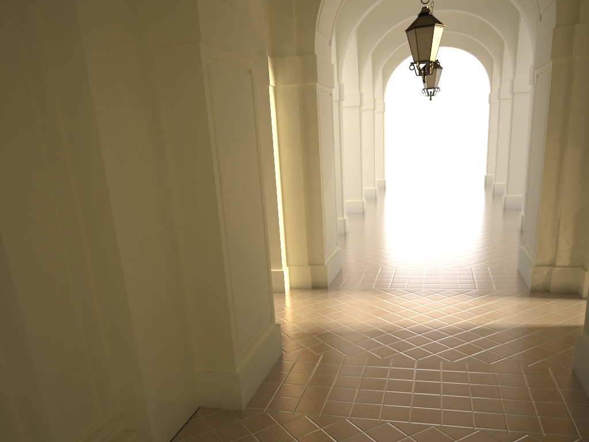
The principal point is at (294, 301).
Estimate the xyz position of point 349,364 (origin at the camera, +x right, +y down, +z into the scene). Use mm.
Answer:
(688, 783, 6305)

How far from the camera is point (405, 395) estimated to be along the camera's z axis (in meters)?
5.48

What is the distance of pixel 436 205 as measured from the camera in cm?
1850

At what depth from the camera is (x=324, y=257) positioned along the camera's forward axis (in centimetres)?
939

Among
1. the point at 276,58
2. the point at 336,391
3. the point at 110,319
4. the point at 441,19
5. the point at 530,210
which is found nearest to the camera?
the point at 110,319

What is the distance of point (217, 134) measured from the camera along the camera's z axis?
475cm

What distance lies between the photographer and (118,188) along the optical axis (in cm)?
403

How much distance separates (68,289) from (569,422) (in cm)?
465

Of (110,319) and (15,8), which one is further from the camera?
(110,319)

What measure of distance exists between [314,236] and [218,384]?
15.1 ft

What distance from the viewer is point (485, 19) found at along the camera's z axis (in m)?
15.2

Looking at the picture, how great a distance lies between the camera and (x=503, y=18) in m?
15.0

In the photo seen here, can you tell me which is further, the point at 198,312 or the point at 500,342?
the point at 500,342

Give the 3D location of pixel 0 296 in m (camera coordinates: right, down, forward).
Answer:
(-2.07, -0.03, 3.54)

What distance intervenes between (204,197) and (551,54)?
5.96m

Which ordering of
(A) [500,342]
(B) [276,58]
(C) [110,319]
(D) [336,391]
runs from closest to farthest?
(C) [110,319] → (D) [336,391] → (A) [500,342] → (B) [276,58]

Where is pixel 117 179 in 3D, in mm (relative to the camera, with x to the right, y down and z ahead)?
(-1411, -966, 4005)

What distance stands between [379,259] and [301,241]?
106 inches

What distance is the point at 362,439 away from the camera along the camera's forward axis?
187 inches

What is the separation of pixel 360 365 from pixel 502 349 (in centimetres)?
186

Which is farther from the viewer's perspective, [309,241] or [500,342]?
[309,241]

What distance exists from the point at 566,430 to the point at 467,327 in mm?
2644

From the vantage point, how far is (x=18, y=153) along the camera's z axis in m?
3.49
